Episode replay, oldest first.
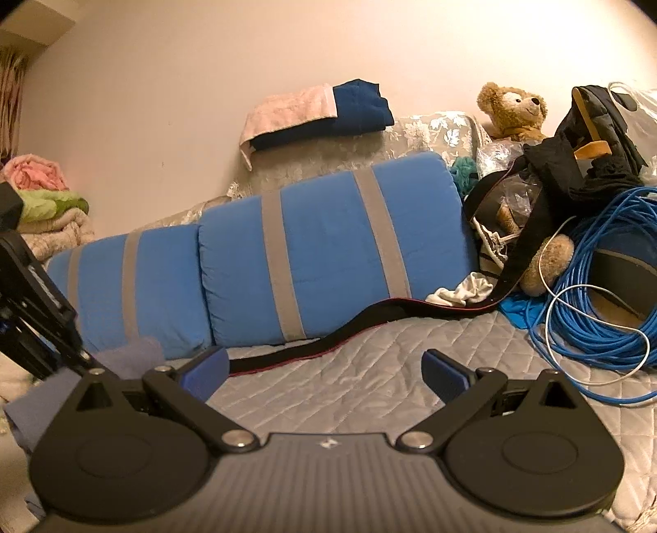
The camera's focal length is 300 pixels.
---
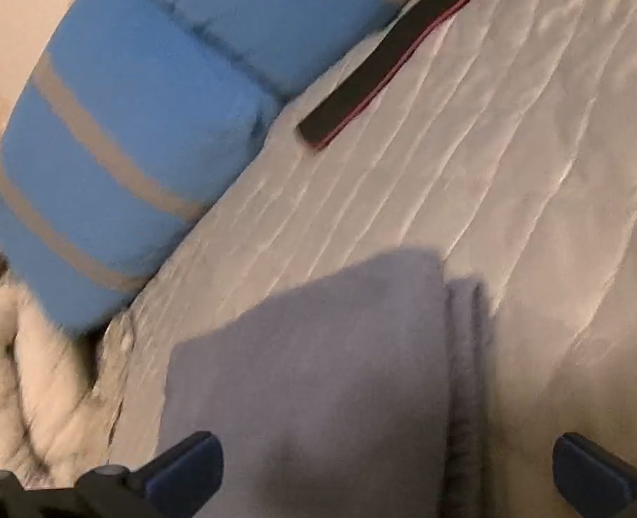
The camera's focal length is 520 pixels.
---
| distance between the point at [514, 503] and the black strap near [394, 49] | 13.8 inches |
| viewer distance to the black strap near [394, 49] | 15.6 inches |
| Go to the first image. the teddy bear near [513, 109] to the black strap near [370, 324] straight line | 31.6 inches |
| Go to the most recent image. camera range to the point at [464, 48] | 12.7 inches |
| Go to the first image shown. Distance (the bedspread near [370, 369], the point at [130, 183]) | 44.5 inches |
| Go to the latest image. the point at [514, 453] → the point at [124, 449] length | 22.8 inches |
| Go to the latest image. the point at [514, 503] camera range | 5.9 inches |
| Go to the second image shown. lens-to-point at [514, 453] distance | 6.3 inches |
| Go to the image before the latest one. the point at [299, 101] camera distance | 26.8 inches |
